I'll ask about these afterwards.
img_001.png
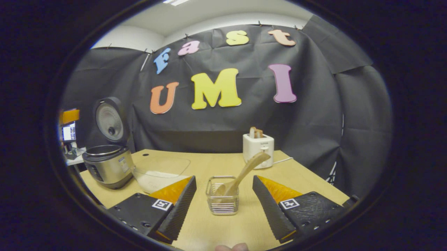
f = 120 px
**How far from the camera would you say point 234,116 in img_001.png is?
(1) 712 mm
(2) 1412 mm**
1

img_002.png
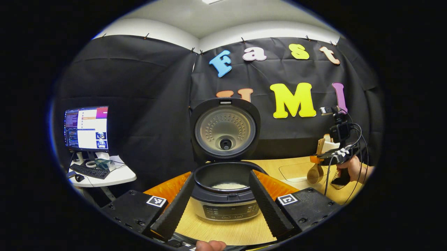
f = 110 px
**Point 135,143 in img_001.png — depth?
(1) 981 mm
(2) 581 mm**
1

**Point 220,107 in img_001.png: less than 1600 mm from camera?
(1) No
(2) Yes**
2

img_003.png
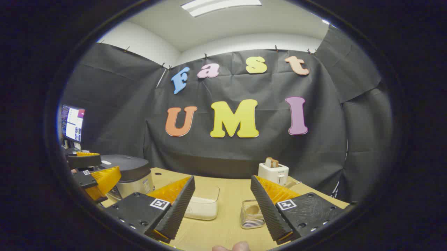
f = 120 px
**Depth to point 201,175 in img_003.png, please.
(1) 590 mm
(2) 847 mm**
2

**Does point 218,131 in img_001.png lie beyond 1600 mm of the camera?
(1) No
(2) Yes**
1

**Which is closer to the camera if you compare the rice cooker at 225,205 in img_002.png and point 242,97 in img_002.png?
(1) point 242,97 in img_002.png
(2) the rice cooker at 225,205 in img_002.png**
2

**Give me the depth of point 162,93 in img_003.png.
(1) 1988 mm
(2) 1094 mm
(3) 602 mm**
2

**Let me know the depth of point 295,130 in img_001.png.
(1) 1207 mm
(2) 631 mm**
2

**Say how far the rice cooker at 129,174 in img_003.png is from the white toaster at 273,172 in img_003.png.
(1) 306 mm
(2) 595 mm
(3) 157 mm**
2

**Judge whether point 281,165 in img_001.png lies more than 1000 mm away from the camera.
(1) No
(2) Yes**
1

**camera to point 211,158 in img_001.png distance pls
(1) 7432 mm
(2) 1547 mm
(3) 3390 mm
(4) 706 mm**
4

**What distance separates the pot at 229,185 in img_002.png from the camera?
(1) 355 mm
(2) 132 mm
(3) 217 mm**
1

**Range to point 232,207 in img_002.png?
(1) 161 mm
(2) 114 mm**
1

